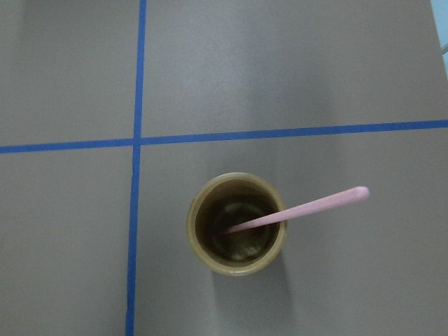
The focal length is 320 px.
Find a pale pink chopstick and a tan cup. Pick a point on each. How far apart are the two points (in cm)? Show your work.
Pale pink chopstick: pixel (357, 194), depth ≈ 18.0 cm
Tan cup: pixel (234, 199), depth ≈ 36.5 cm
Difference in the image plane ≈ 6.7 cm
Depth difference = 36.5 − 18.0 = 18.5 cm
Straight-line distance = √(difference in the image plane² + depth difference²) = √(6.7² + 18.5²) = 19.7 cm
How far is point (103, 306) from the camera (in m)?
0.378
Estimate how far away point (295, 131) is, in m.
0.410
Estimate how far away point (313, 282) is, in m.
0.366
